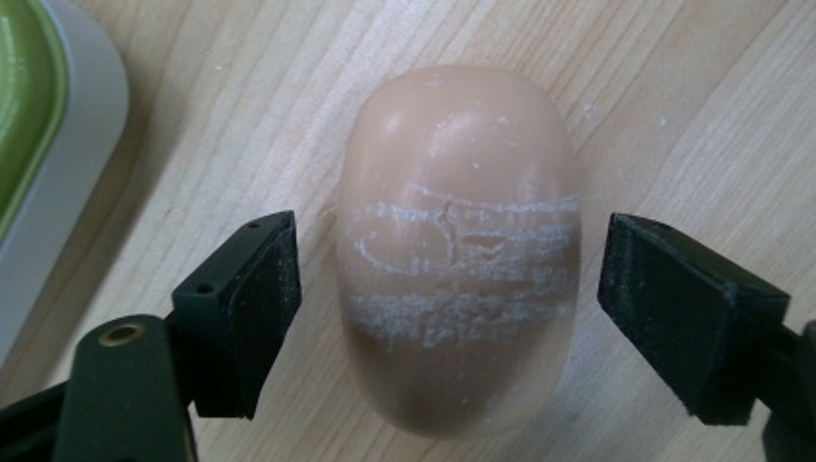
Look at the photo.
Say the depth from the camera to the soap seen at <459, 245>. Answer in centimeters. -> That's 7.7 cm.
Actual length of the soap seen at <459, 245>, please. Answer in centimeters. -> Approximately 7.7 cm.
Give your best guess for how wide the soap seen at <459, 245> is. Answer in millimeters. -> I'd put it at 48 mm.
